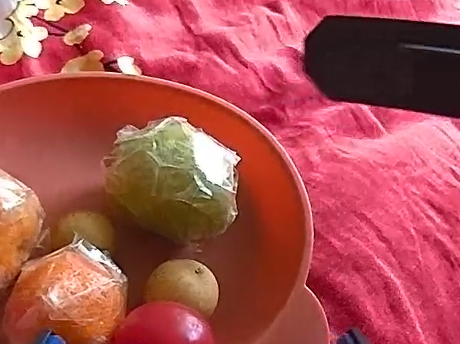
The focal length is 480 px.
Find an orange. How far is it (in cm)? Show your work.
Pixel: (73, 291)
Endpoints: (15, 282), (117, 326)
Apparent size = √((117 - 15)² + (326 - 282)²) = 111 px
True size ≈ 3.4 cm
Depth = focal length · true size / apparent size = 480 · 3.4 / 111 = 14.7 cm
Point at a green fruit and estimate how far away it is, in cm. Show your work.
Pixel: (169, 175)
Endpoints: (115, 143), (234, 217)
Apparent size = √((234 - 115)² + (217 - 143)²) = 140 px
True size ≈ 5.0 cm
Depth = focal length · true size / apparent size = 480 · 5.0 / 140 = 17.1 cm
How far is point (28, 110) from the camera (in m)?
0.19
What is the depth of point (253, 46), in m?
0.25
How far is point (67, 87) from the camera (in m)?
0.20
